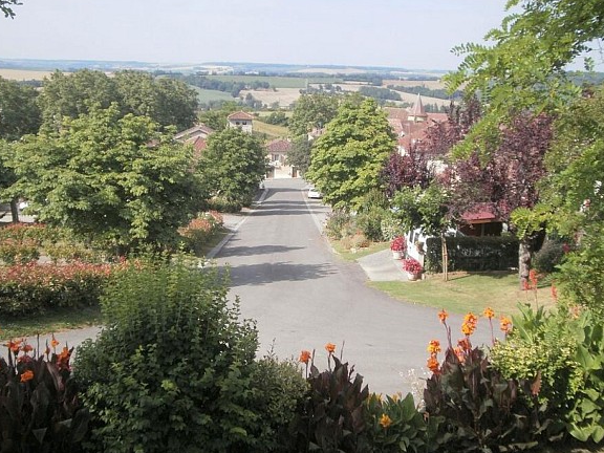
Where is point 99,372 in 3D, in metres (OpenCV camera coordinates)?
(-1.92, 1.39, 5.86)

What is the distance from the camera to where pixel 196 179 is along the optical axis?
20986 mm

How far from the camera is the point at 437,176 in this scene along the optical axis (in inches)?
833

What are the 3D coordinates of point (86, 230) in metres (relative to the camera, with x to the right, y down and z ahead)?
(-7.01, 0.12, 20.15)

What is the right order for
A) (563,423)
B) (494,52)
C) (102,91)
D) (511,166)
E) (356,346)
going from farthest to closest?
1. (102,91)
2. (511,166)
3. (356,346)
4. (563,423)
5. (494,52)

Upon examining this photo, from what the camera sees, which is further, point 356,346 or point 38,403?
point 356,346

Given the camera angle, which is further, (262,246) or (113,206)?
(262,246)

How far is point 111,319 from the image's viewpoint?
6044 mm

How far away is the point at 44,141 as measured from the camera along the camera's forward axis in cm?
1982

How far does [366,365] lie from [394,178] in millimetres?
14644

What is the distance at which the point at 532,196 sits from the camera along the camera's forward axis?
1805 cm

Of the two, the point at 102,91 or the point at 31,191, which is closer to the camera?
the point at 31,191

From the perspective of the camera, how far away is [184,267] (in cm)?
637

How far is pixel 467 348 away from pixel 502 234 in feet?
57.5

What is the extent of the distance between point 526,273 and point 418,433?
14.1 meters

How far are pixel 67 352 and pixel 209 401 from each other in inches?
66.8

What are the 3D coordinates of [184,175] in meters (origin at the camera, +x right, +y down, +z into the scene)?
(-3.85, -1.66, 20.32)

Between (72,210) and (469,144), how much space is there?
54.0 feet

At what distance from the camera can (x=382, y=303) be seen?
18.6 metres

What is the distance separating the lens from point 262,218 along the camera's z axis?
163 feet

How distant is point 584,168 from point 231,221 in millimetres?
42951

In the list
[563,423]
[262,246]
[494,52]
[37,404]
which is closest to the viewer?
[494,52]

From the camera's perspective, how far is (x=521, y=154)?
58.7 ft
